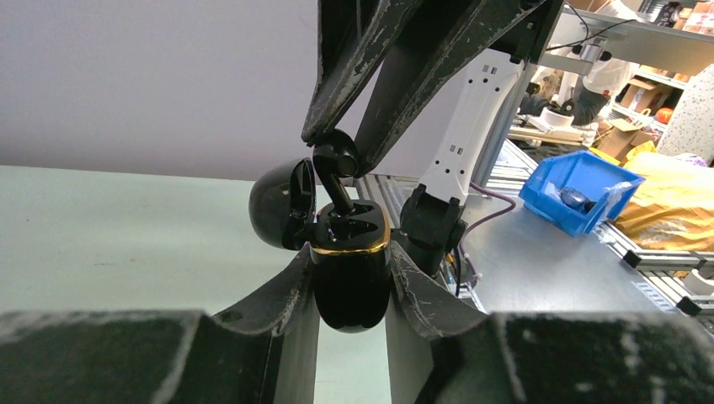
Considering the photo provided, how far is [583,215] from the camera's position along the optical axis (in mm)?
725

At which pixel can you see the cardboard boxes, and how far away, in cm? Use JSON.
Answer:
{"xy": [626, 135], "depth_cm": 313.8}

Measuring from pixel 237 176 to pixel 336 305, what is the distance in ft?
2.420

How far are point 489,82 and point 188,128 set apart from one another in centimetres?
55.4

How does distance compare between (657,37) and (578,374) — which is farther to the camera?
(657,37)

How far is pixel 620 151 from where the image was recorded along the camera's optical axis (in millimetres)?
3187

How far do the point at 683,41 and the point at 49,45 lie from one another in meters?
1.259

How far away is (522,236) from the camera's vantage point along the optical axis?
2.377 feet

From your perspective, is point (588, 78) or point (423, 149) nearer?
point (423, 149)

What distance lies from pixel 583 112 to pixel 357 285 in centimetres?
152.6

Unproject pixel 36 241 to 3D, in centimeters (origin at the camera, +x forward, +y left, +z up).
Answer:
(49.8, 44.9, -5.4)

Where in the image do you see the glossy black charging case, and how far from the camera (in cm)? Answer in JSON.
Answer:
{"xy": [349, 269], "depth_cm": 10.3}

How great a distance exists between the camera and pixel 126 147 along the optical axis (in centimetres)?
69.7

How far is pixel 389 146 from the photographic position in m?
0.121

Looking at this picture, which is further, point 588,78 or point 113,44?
point 588,78

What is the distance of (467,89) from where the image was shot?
17.85 inches

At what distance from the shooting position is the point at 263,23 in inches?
24.54

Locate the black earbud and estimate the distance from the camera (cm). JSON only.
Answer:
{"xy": [335, 164], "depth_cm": 11.6}

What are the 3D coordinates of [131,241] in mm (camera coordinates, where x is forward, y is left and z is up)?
(529, 336, -57)

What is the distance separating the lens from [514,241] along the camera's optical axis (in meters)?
0.703
